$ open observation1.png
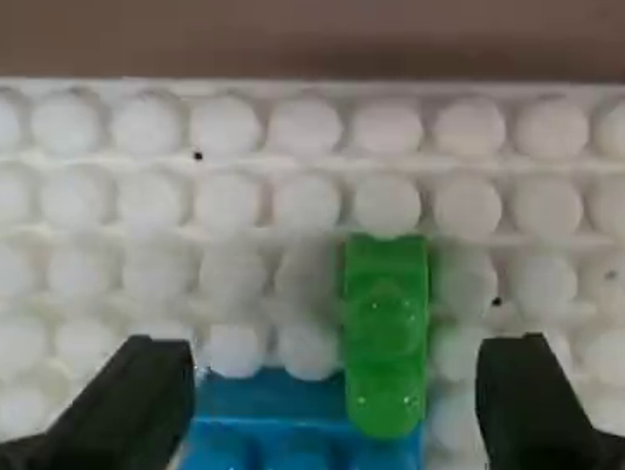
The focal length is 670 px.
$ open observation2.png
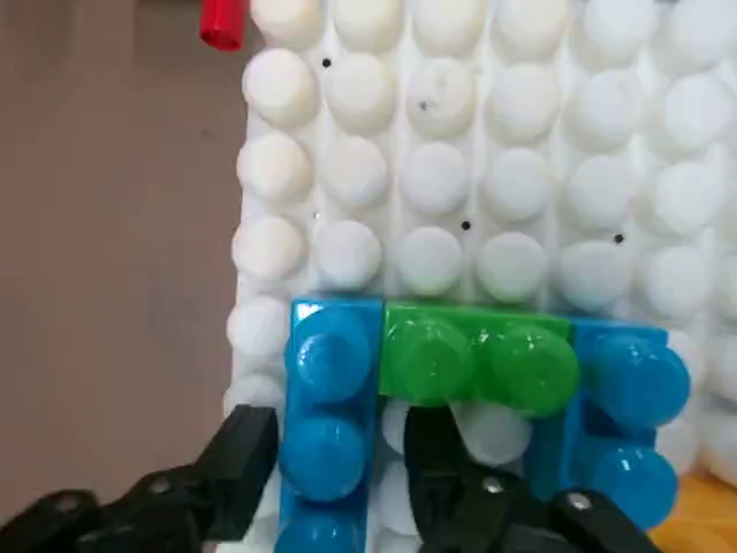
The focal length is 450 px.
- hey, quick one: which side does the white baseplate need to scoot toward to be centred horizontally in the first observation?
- right
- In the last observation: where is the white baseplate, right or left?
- right
